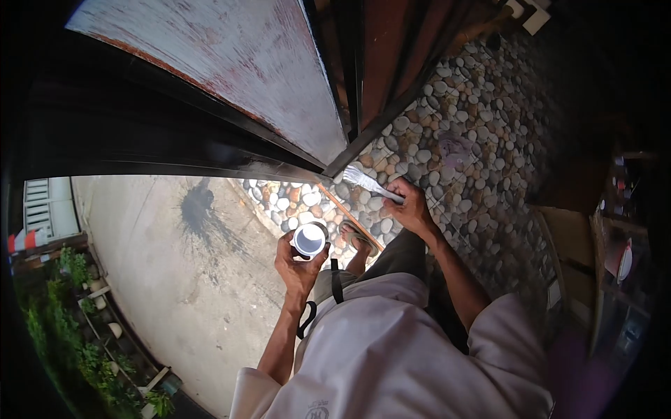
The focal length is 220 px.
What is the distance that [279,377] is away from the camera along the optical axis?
1.044 feet

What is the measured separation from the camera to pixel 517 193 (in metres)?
1.071

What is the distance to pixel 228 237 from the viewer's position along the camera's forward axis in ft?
4.843

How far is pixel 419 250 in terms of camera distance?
0.552 m

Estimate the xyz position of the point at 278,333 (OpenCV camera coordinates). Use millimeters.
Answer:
(-113, 229, 358)

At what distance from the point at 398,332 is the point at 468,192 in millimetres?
1126

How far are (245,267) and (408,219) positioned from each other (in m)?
1.424

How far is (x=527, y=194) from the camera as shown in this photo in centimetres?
106.1

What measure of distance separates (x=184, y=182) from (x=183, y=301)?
1.162 metres

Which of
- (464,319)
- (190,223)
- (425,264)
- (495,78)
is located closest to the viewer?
(464,319)

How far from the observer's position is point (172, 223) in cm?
153.3

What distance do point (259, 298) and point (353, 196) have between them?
1058 mm

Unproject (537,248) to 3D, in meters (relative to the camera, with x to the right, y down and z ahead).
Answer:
(1.552, 0.264, 1.097)

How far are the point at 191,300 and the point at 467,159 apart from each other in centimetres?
250.7

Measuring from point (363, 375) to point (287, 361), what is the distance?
0.198 m

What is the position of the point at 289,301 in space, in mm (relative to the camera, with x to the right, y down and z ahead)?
(-90, 166, 381)

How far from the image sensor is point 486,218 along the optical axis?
1123 millimetres

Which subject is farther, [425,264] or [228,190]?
[228,190]

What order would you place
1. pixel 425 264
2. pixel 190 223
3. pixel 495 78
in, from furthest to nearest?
pixel 190 223 → pixel 495 78 → pixel 425 264

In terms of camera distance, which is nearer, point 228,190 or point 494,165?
point 494,165

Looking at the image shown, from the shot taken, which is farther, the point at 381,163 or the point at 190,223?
the point at 190,223

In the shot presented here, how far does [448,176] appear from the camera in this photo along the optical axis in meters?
1.138

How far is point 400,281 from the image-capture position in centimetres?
48.2
